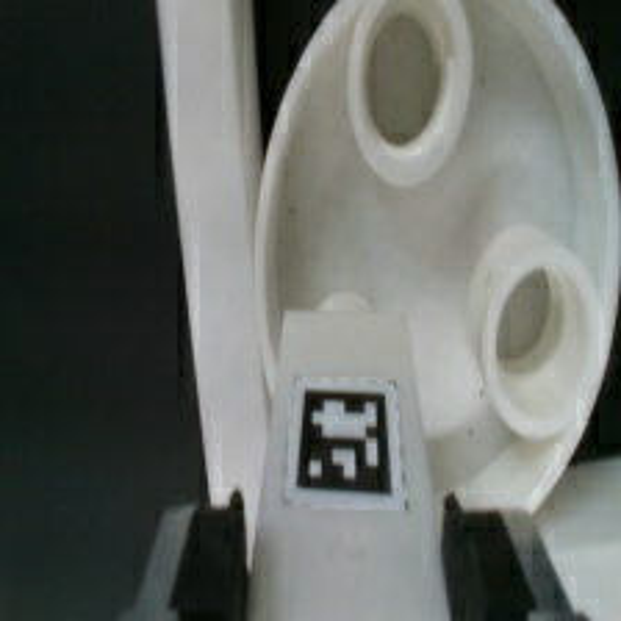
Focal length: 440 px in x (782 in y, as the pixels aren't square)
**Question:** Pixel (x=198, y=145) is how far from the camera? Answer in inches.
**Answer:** 4.9 inches

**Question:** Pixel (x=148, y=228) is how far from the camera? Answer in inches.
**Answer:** 6.2 inches

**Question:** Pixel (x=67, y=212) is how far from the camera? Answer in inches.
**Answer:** 6.3 inches

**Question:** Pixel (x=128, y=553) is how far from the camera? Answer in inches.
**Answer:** 6.9 inches

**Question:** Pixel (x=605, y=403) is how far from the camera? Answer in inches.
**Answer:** 6.1 inches

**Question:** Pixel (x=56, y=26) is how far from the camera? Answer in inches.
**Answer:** 6.0 inches

